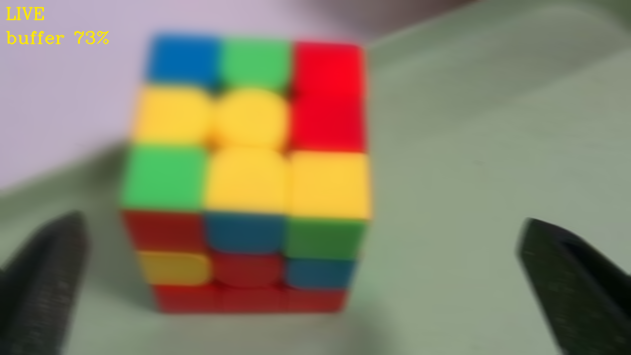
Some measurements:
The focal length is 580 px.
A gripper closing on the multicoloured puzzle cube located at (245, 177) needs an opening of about 55 mm.
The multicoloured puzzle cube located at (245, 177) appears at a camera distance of 132 mm.
